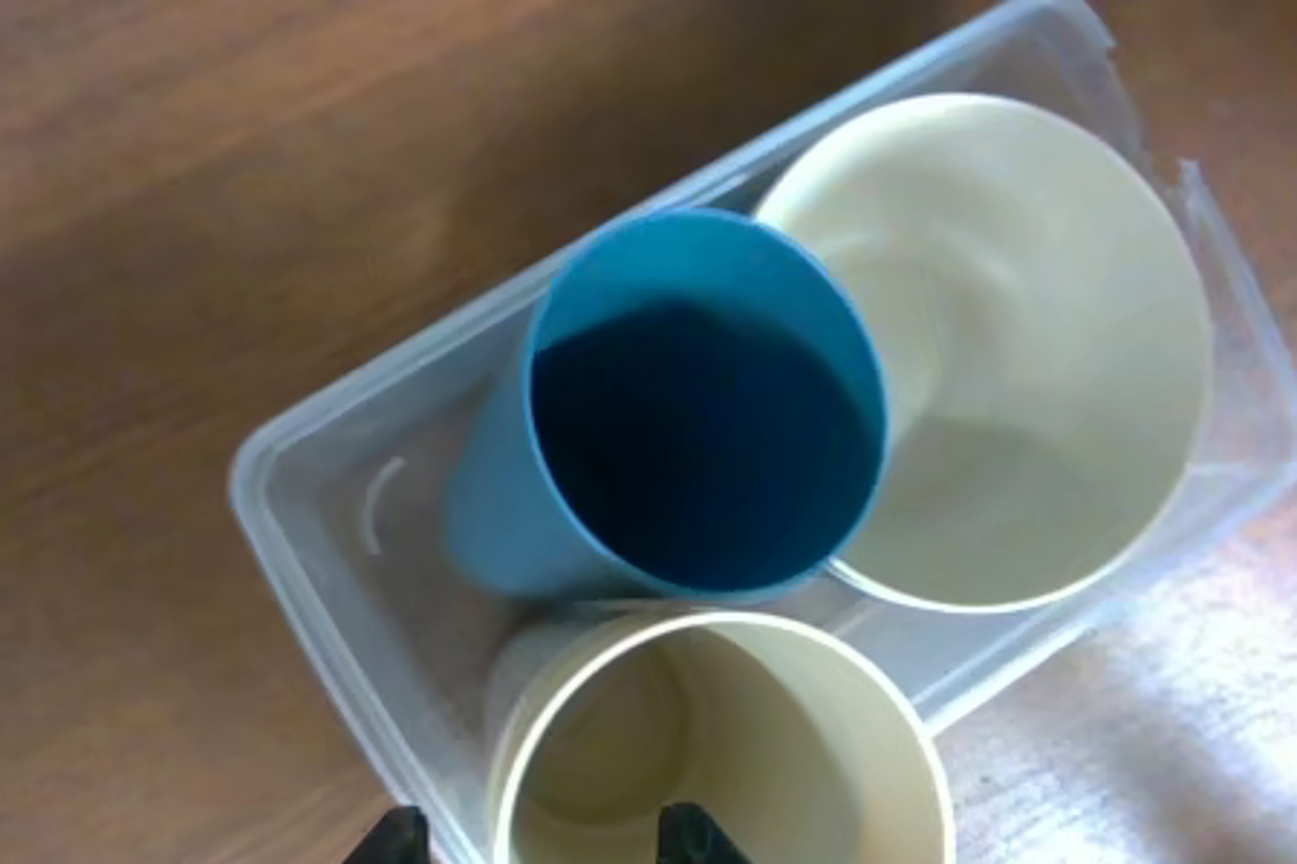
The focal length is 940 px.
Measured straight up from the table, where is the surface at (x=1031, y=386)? 47 mm
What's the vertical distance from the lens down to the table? 378 mm
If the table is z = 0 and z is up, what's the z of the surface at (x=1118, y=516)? 90 mm
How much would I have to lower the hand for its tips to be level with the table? 283 mm
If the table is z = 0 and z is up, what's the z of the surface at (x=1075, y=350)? 62 mm
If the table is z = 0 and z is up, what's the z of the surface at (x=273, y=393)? 0 mm
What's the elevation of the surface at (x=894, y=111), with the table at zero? 100 mm
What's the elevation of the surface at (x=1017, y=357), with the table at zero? 44 mm
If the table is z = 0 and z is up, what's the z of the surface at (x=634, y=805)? 27 mm
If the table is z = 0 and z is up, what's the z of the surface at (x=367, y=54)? 0 mm
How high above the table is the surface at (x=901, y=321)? 29 mm
